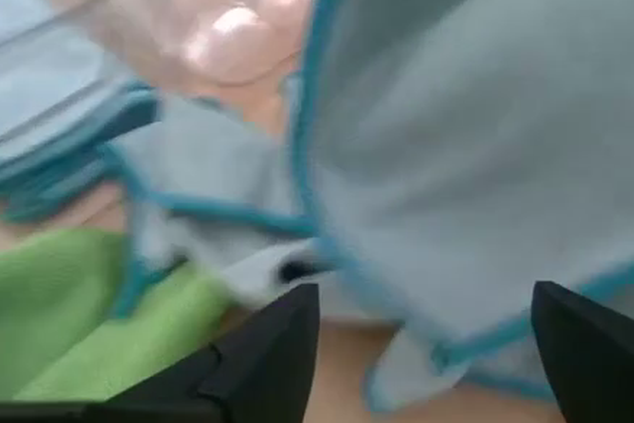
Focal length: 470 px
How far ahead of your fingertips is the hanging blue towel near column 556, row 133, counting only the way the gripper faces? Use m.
Around 0.046 m.
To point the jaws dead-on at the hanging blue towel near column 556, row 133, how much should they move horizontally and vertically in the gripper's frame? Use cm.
Right: 4.2 cm and up: 3.3 cm.
